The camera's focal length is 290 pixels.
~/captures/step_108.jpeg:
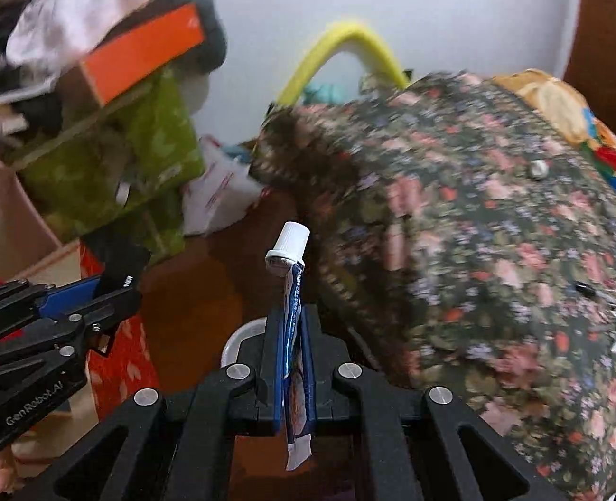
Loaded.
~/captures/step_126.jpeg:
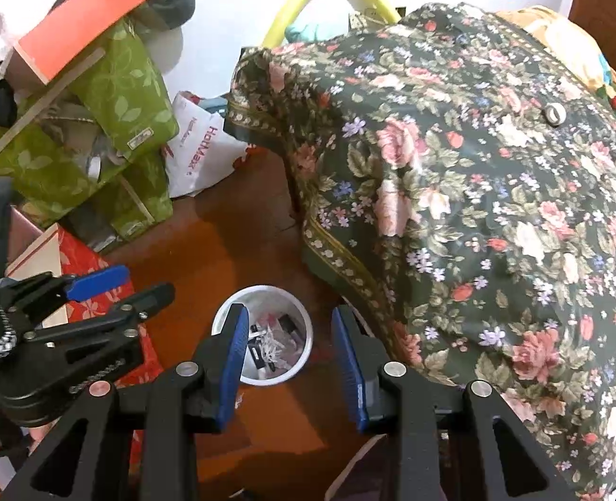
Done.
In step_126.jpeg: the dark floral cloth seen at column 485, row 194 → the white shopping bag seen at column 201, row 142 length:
73.2 centimeters
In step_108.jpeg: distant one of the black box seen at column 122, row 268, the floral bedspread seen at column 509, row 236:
the floral bedspread
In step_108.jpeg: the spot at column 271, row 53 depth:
86.6 centimeters
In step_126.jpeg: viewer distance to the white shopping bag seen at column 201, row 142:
74.9 centimeters
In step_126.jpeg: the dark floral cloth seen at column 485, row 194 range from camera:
26.5 centimeters
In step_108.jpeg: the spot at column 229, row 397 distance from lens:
6.9 centimeters
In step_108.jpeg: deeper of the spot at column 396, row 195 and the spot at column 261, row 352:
the spot at column 396, row 195
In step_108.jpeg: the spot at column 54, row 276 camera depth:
47.1 centimeters
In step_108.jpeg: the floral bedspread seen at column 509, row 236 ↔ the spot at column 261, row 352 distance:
40.3 centimeters
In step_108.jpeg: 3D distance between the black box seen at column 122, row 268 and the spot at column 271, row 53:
100.2 centimeters
